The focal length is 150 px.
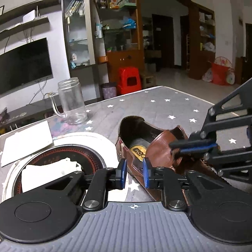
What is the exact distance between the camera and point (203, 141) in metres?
0.155

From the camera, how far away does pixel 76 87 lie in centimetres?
42.7

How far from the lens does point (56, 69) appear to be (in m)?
1.981

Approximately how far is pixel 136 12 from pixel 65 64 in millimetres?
1579

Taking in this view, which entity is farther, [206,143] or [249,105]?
[206,143]

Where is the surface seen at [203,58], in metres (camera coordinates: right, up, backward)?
(1.987, 1.767, -3.089)

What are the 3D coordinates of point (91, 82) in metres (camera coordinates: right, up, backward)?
(-0.550, 0.692, -2.208)

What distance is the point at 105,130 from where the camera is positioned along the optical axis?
0.416 metres

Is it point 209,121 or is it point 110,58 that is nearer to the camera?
point 209,121

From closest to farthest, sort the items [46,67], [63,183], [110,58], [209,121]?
1. [63,183]
2. [209,121]
3. [46,67]
4. [110,58]

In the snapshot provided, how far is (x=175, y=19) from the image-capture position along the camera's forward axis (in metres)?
3.508

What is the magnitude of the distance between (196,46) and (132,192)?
3.939 metres

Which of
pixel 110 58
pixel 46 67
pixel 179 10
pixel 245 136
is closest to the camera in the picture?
pixel 245 136

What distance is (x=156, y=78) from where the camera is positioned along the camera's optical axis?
348.0 centimetres

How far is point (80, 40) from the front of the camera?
5.520ft

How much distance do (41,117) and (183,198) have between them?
202.0cm

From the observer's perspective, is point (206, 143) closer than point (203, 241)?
No

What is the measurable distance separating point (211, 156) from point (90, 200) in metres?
0.154

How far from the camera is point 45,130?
1.443ft

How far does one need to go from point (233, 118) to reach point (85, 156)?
11.96 inches

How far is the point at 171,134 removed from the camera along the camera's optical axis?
0.214 meters

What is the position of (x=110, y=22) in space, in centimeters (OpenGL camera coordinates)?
(-29.8, 183.8, -207.7)

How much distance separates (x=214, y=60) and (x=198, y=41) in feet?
2.391
